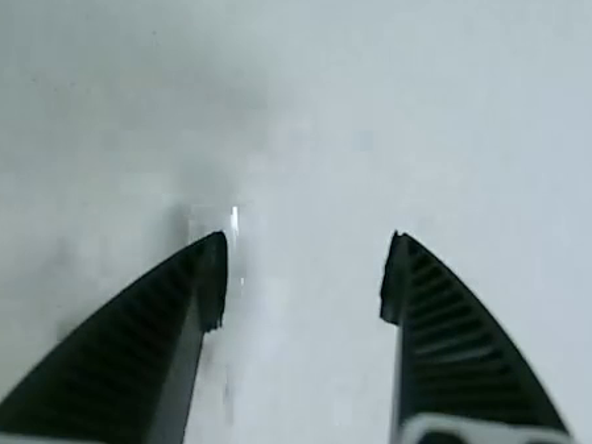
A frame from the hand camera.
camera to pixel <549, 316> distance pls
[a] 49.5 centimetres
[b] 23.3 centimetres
b
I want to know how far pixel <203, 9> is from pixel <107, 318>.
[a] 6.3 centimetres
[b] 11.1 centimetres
b
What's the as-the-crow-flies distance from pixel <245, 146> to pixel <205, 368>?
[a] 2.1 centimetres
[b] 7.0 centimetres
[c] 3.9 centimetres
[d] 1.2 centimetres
b
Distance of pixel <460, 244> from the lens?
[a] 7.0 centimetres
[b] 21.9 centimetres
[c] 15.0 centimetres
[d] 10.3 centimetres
b
